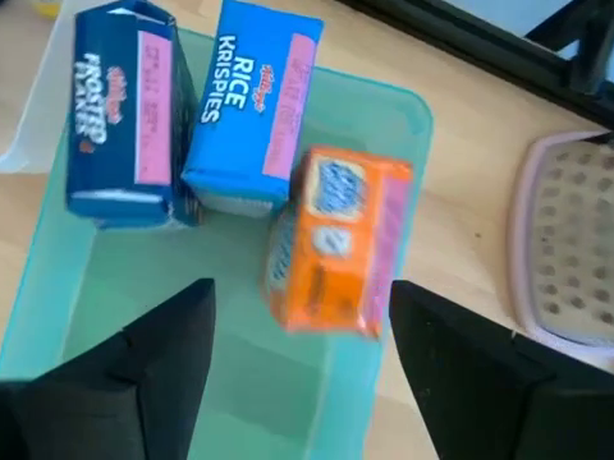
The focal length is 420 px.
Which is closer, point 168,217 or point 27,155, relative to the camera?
point 168,217

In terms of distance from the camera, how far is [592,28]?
0.967 ft

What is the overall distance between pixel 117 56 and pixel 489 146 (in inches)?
10.20

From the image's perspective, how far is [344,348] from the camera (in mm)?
281

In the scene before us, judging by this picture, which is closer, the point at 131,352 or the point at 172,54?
the point at 131,352

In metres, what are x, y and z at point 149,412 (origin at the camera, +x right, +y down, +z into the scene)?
(-0.024, 0.027, 0.060)

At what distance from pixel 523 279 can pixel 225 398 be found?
216 millimetres

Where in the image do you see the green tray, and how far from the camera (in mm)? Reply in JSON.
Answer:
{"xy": [246, 385], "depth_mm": 269}

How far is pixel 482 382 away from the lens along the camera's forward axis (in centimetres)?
7.2

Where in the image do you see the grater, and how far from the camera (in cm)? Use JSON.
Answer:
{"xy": [603, 243], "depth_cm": 25.6}

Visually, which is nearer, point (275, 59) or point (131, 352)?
point (131, 352)

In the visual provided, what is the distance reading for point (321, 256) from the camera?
0.153 meters

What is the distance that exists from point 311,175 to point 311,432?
7.64 inches

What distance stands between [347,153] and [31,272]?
21.5cm

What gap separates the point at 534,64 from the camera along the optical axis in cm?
30.1

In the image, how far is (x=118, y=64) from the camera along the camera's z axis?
0.138 m

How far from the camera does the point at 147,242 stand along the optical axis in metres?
0.261

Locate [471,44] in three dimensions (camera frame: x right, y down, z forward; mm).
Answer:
(112, -128, 296)

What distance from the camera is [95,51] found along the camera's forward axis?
0.138m
